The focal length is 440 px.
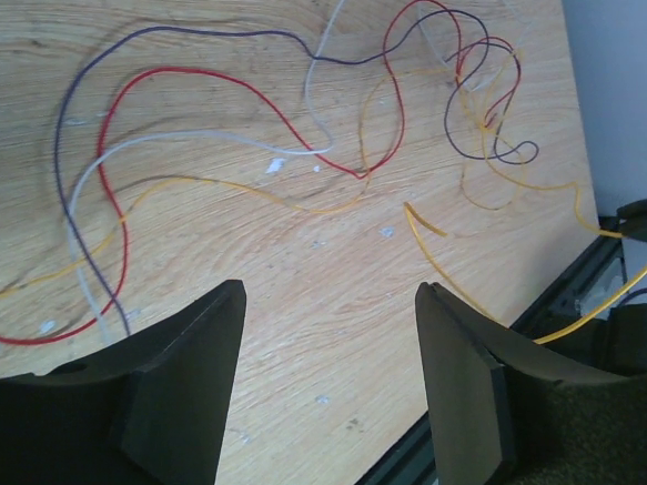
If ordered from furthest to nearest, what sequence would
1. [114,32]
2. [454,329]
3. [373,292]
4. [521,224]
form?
[521,224] > [373,292] > [114,32] > [454,329]

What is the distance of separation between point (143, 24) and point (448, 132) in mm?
283

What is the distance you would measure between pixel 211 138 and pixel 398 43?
0.664 ft

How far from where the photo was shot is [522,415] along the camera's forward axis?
64 millimetres

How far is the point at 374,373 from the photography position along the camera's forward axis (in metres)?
0.350

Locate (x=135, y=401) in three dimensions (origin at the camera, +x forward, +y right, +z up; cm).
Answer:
(6.8, -2.9, -2.5)

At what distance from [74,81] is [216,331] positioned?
0.585ft

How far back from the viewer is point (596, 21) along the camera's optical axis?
0.623 metres

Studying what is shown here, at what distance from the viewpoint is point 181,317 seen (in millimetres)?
106

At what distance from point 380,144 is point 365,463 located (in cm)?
25.7

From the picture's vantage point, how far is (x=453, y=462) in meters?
0.101

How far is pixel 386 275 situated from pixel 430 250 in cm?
6.2

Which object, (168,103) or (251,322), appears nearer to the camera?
(168,103)

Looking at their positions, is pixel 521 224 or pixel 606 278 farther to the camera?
pixel 606 278

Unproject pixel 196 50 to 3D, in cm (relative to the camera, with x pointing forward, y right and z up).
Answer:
(26.0, -7.6, 11.5)

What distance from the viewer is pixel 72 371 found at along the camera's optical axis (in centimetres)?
7.1

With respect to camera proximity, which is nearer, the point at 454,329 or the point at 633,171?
the point at 454,329

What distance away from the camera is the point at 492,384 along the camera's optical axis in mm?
75

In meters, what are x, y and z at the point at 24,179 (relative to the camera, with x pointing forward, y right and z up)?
(0.205, -0.141, 0.030)

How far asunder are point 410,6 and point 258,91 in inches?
7.49

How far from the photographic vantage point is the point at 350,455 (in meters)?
0.333

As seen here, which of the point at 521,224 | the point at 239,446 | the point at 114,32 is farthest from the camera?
the point at 521,224

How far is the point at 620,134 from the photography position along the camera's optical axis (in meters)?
0.654
